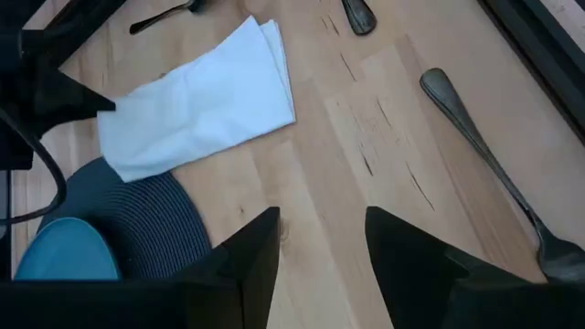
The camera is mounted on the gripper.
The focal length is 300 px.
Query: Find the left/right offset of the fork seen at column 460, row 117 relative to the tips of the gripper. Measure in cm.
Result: right: 11.1
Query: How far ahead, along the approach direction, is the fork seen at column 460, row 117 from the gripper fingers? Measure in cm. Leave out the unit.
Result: 11.9
